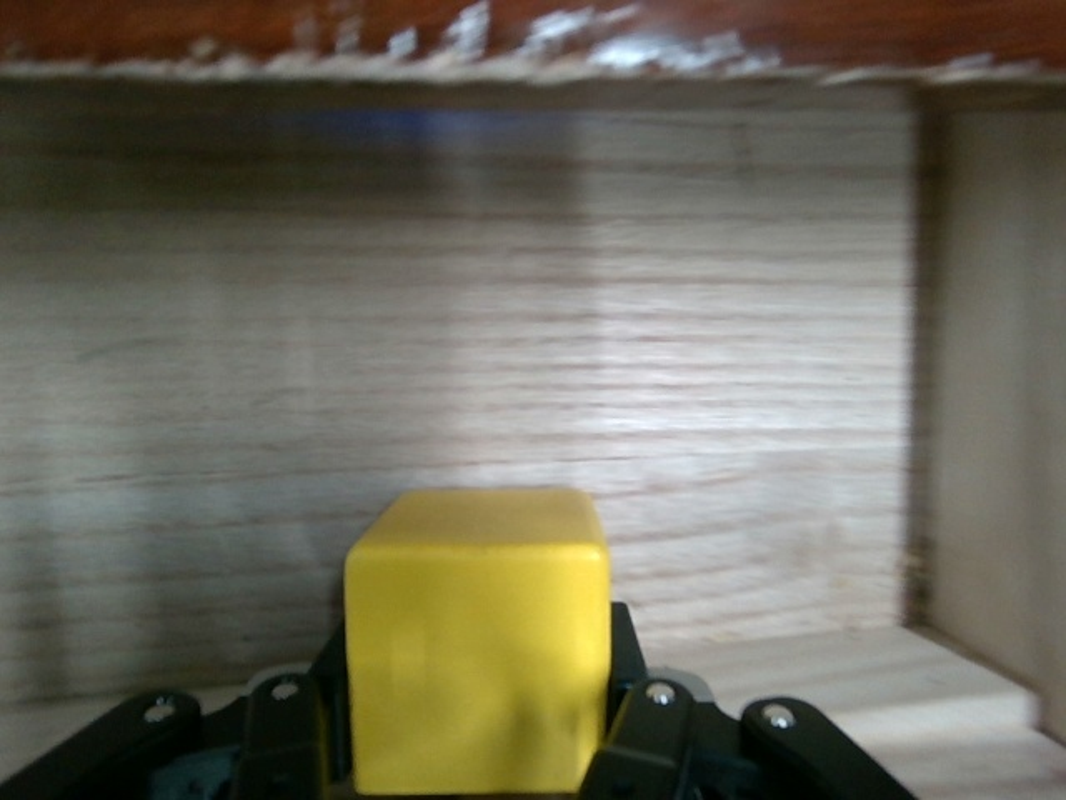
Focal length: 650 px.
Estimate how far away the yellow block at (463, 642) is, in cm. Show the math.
Actual size ~ 4.9 cm
Edges: (347, 642), (608, 642)
Apparent size = 608 - 347 = 261 px
Depth = focal length * actual size / apparent size = 650 * 4.9 / 261 = 12.2 cm
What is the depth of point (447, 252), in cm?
16.6
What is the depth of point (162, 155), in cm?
15.6
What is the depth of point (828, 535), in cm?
18.4
